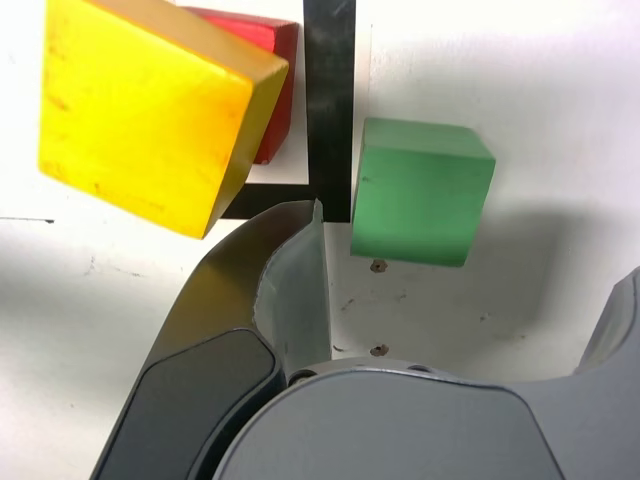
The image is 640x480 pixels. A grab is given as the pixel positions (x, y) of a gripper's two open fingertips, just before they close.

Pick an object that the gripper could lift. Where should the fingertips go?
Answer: [[327, 170], [491, 185]]

